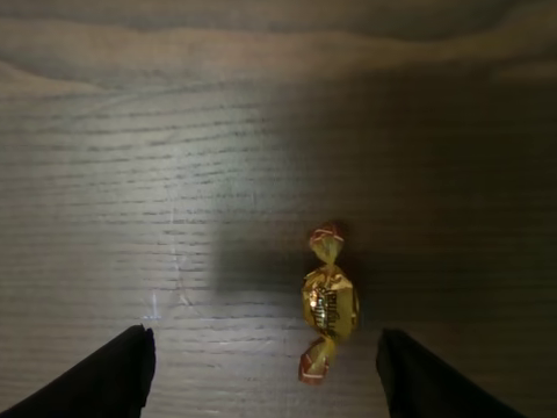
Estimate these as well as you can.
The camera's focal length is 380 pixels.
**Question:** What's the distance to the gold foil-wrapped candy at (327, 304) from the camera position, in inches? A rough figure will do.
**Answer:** 5 in

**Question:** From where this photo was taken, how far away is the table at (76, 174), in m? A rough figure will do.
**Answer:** 0.14 m

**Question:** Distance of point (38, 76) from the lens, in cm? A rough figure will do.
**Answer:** 13 cm

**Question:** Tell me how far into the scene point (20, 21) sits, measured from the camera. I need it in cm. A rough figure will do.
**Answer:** 13 cm

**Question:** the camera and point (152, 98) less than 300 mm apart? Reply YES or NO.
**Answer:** YES

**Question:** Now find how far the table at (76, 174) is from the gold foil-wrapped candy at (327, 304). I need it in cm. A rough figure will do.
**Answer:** 10 cm

